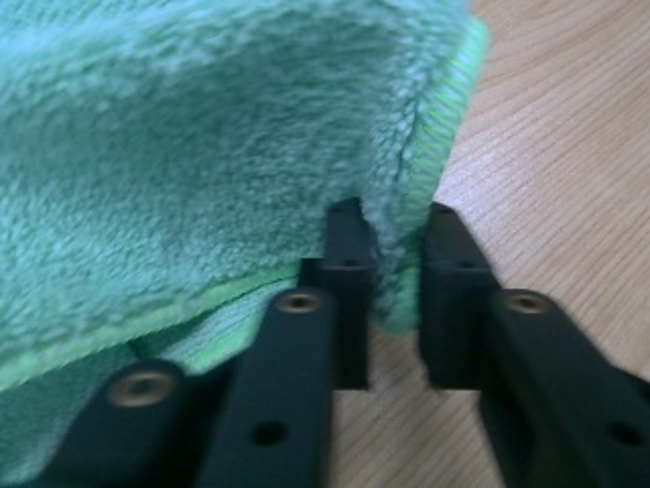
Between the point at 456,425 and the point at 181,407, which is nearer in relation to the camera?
the point at 181,407

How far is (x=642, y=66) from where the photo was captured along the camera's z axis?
6.17 inches

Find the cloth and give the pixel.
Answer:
(151, 173)

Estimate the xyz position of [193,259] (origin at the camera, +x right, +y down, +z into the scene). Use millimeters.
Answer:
(-30, 4, 106)

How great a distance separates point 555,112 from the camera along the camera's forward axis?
0.491ft

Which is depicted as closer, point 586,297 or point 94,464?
point 94,464

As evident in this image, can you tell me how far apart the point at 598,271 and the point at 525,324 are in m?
0.077

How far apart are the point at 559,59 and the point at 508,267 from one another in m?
0.090

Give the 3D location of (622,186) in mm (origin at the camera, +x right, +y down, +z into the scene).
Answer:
(98, -19, 136)

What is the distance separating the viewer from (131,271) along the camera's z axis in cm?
10.1

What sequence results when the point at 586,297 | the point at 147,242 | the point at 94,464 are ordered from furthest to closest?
1. the point at 586,297
2. the point at 147,242
3. the point at 94,464

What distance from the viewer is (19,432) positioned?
0.312ft

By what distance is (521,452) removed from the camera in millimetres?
65

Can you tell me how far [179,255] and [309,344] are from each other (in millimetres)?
51

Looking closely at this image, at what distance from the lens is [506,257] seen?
0.423 ft

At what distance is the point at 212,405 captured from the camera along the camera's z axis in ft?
0.222

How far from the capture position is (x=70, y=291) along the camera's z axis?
0.319ft

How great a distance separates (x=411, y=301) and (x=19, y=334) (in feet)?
0.265
